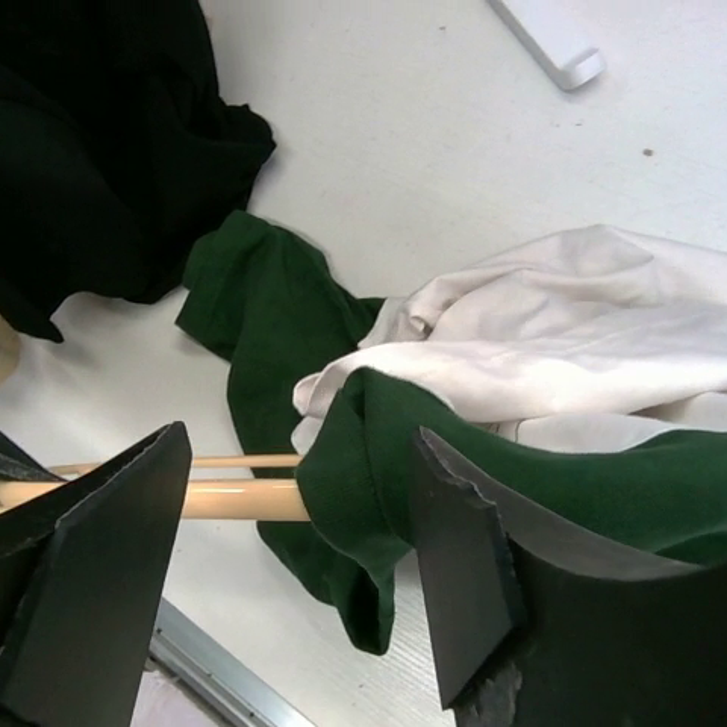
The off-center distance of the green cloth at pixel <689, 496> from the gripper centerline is 4.6in to the right.
